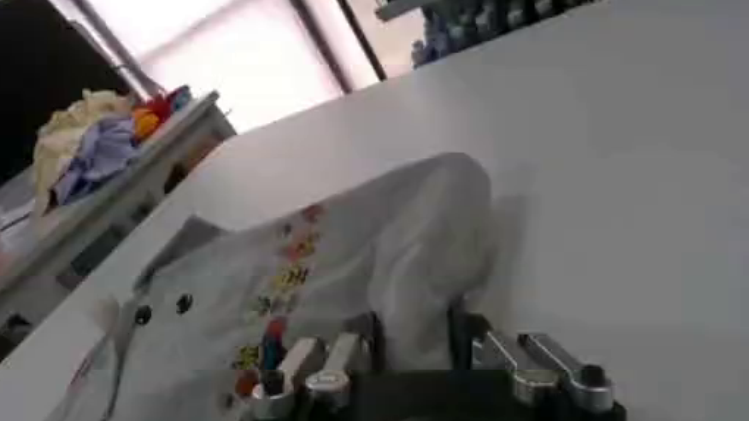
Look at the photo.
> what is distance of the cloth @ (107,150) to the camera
1.041 meters
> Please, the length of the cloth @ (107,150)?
0.211 meters
